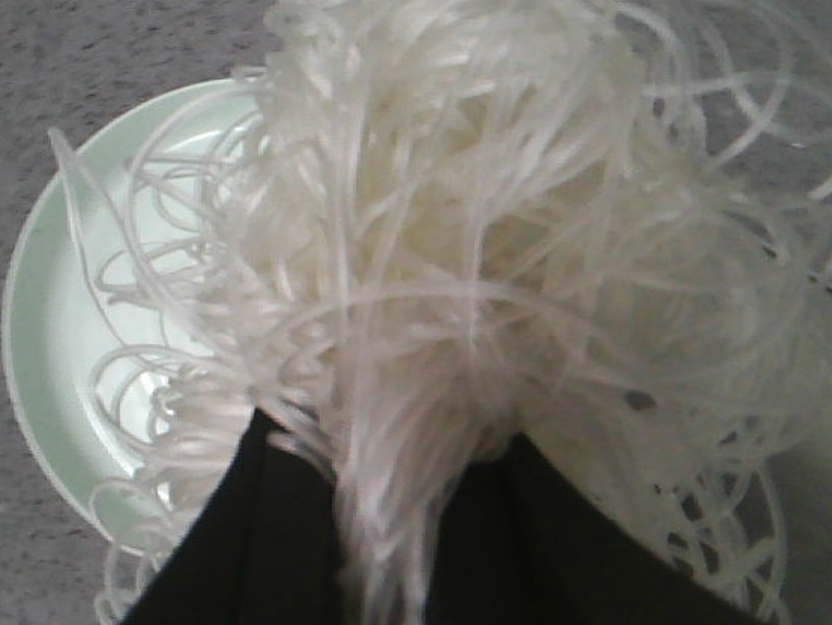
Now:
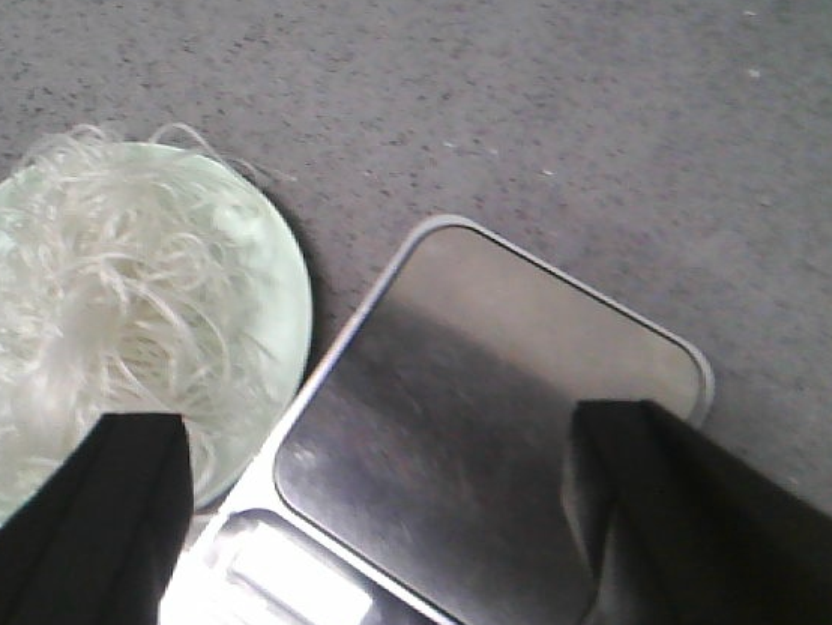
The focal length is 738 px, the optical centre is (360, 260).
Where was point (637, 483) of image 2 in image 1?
on the gripper
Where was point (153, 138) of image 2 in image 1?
hidden
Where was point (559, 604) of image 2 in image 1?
out of view
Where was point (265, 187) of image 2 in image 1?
hidden
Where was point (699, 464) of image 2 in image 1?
on the gripper
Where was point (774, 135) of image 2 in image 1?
out of view
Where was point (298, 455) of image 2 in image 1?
hidden
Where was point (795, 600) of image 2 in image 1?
on the gripper
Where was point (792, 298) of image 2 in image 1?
out of view
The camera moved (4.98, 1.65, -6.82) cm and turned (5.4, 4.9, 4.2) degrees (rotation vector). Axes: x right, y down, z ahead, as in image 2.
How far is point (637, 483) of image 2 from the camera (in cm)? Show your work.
In image 1: it moves with the camera, so can't triangulate
Depth by eye ≈ 9.0 cm
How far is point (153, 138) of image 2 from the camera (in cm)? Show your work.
In image 1: hidden, so can't triangulate
Depth by eye ≈ 37.6 cm
